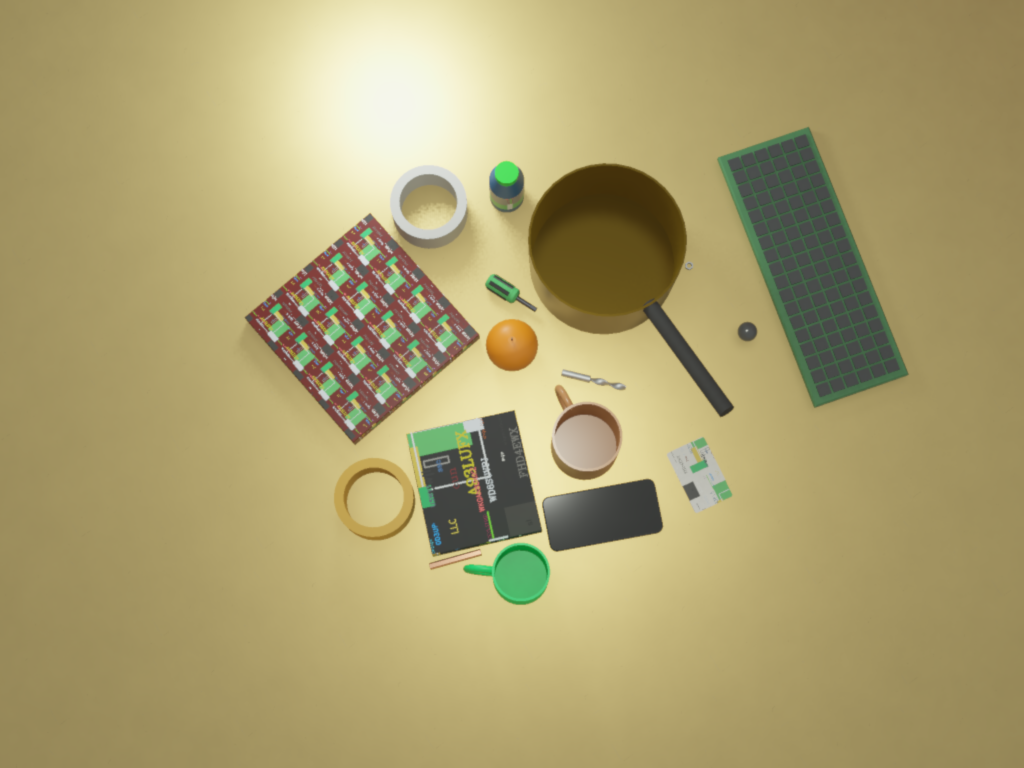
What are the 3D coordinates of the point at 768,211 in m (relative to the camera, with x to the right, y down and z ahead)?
(0.339, -0.228, 2.220)

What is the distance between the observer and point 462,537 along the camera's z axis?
6.975ft

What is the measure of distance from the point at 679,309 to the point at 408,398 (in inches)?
14.76

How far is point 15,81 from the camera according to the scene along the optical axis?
227.2 centimetres

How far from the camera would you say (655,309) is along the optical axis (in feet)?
6.87

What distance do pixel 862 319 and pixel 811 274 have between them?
3.48 inches

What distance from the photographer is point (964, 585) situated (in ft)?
7.03

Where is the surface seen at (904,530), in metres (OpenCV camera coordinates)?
(0.504, 0.188, 2.157)

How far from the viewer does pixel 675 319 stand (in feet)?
7.25

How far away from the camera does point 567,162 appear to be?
225.0cm

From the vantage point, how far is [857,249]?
221.3 cm

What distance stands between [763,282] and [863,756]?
621 mm

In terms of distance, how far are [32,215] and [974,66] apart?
128.2cm

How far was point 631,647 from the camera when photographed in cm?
212.9
